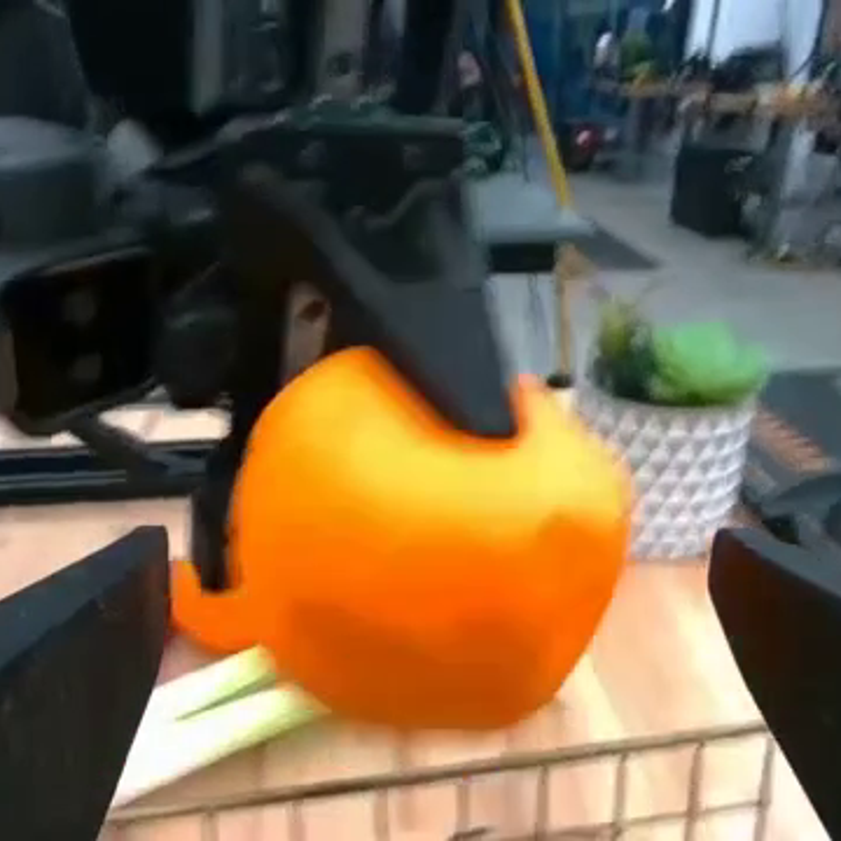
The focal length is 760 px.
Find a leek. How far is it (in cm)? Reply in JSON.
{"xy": [218, 711], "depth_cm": 40.5}
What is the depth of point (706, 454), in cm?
52.5
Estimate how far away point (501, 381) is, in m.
0.14
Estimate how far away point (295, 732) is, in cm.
43.1
